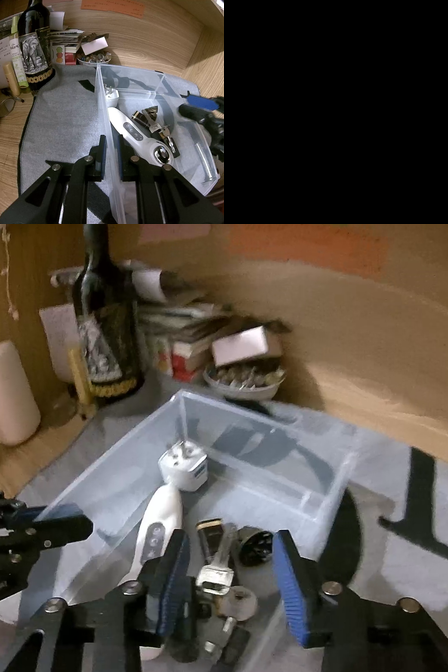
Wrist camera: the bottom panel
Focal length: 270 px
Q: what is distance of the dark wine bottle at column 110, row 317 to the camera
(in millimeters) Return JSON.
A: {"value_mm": 250}
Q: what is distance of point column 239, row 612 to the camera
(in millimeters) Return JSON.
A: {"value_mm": 154}
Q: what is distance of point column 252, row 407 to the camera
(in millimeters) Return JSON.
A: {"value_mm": 329}
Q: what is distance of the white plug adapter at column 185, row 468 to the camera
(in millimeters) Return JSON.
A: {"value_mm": 231}
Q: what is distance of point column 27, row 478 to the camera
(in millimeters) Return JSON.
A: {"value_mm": 273}
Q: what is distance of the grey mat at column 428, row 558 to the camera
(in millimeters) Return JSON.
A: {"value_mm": 184}
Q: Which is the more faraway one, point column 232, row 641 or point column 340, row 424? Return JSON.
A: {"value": "point column 340, row 424"}
